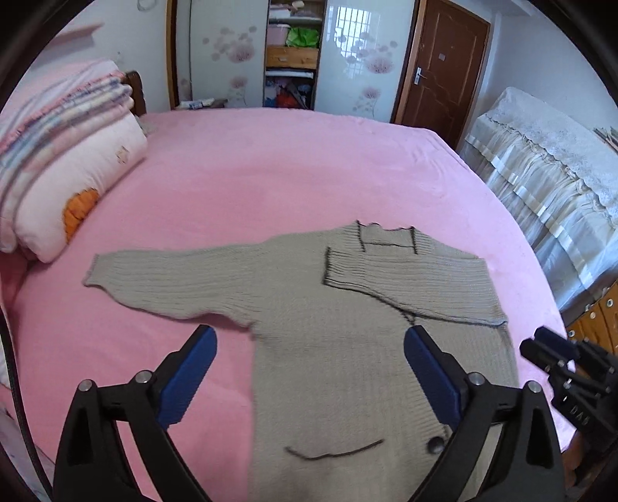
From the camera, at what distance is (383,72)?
1.40 metres

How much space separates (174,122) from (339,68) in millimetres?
1316

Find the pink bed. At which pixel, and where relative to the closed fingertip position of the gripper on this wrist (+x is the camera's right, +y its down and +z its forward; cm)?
[252, 170], offset (-16.2, -30.3, 52.3)

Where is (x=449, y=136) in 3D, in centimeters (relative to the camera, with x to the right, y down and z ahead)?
(171.7, -151.8, 221.6)

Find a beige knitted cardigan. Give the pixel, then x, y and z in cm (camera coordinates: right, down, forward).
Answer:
[340, 340], at (4.8, 11.5, 33.5)

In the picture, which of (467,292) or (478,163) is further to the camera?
(478,163)

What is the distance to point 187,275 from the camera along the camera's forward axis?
385mm

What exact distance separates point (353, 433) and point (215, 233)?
0.44m

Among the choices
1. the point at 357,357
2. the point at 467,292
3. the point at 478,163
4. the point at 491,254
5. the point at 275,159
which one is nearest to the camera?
the point at 357,357

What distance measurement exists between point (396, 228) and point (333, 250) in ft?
0.61

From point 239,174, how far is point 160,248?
1.050 ft

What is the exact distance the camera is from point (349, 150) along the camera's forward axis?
814 millimetres

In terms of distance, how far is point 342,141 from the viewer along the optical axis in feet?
2.85

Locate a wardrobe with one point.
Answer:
(293, 55)

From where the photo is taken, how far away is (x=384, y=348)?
1.083 feet

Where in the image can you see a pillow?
(66, 181)

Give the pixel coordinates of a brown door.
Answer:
(443, 65)

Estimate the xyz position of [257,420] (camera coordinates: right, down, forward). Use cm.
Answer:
(-6.4, 20.2, 25.1)

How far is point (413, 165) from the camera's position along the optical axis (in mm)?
801

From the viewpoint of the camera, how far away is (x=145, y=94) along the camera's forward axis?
1.18m

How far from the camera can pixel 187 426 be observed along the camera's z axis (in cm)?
23.6

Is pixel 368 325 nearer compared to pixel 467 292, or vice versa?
pixel 368 325
